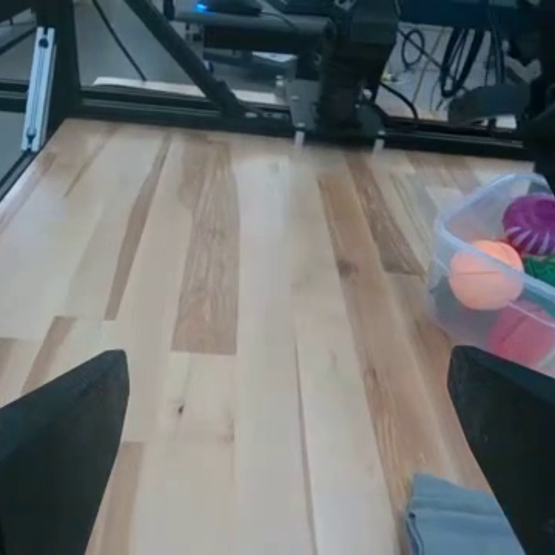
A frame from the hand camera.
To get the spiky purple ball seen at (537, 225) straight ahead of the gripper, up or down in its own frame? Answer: down
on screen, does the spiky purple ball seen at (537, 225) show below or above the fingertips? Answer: above
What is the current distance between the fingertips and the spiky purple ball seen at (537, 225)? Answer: about 377 mm
